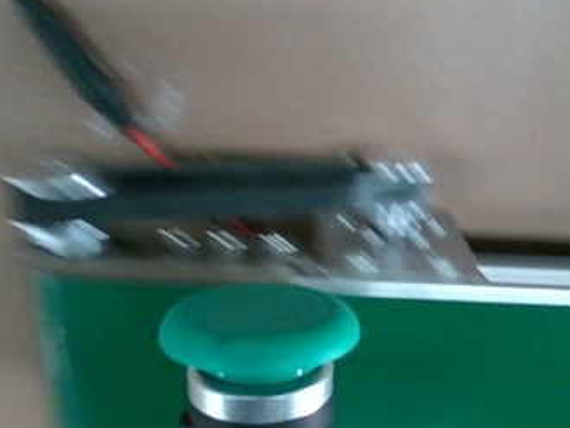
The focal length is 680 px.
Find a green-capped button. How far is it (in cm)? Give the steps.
Position in the image: (247, 334)
Opposite edges: (159, 334), (358, 334)
Apparent size = 358 - 159 = 199 px
Real size ≈ 3.8 cm
Depth = focal length * real size / apparent size = 680 * 3.8 / 199 = 13.0 cm
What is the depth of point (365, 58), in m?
0.23
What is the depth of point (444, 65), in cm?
23.2
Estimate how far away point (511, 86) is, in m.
0.24
